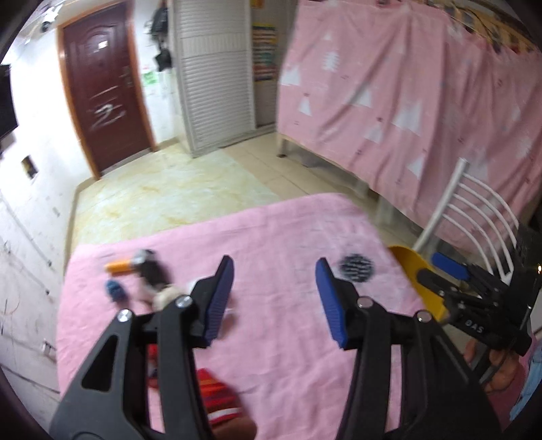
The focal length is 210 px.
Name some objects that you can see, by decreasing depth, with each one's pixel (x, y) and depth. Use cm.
- white louvered door: [213, 64], 149.7 cm
- black mesh ball: [354, 267], 27.9 cm
- blue ball: [116, 291], 21.2 cm

